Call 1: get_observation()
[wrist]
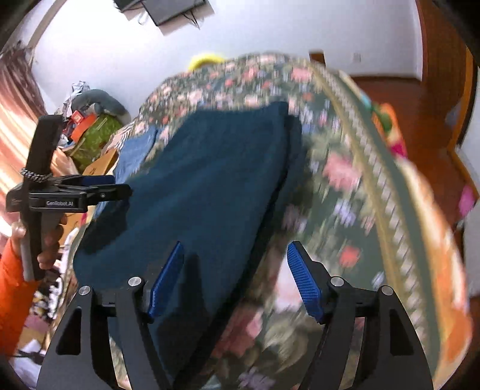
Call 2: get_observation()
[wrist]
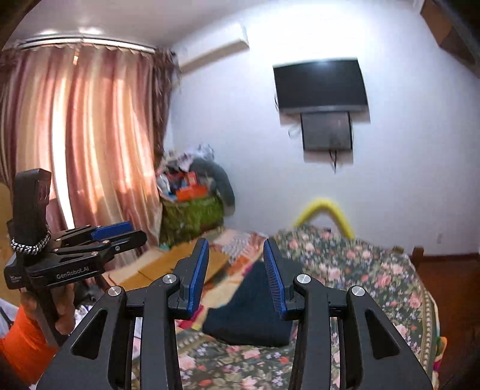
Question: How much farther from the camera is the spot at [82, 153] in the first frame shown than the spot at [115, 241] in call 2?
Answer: 105.4 centimeters

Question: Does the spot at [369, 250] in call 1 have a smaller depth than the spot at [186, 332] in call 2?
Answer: yes

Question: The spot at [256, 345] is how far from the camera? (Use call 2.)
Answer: 36.1 centimeters

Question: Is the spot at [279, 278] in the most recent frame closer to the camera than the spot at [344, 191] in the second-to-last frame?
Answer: yes

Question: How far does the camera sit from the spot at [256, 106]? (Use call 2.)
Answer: 149.8 centimeters

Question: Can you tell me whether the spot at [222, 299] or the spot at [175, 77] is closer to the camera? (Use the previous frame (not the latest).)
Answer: the spot at [222, 299]

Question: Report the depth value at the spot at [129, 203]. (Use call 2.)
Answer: 154.2 centimeters

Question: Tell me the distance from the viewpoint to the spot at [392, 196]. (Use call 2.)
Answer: 109.7 centimeters

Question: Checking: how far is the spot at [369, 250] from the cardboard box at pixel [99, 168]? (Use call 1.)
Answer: 99.0 centimeters

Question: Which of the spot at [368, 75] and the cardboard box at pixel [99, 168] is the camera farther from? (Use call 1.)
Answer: the spot at [368, 75]

